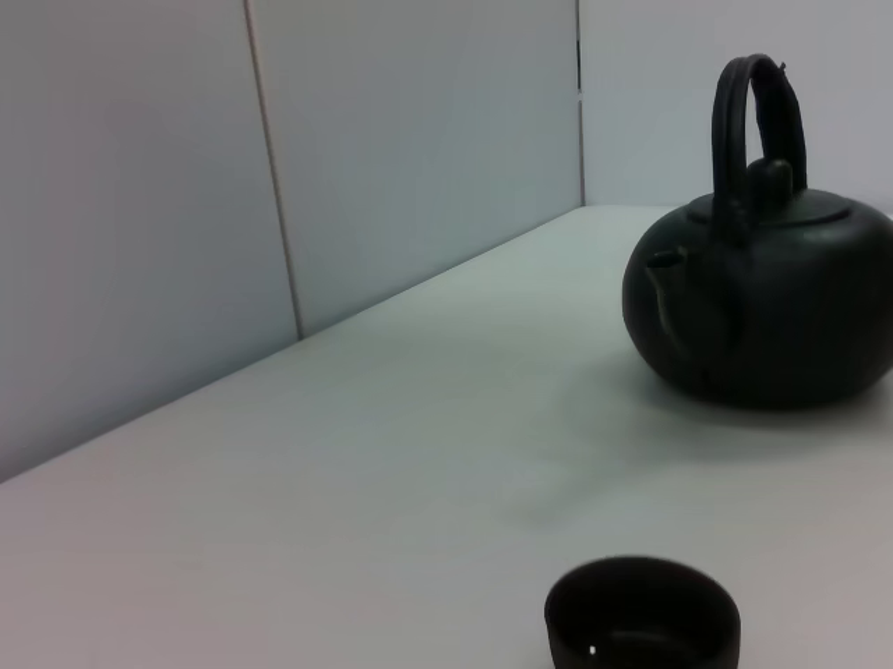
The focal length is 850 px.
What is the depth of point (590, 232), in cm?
75.4
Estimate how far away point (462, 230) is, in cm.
68.9
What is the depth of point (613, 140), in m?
0.81
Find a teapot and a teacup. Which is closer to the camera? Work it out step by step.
Teapot: at (768, 314), depth ≈ 36.1 cm
Teacup: at (642, 630), depth ≈ 25.4 cm
Depths: 25.4 < 36.1
Closer to the camera: teacup
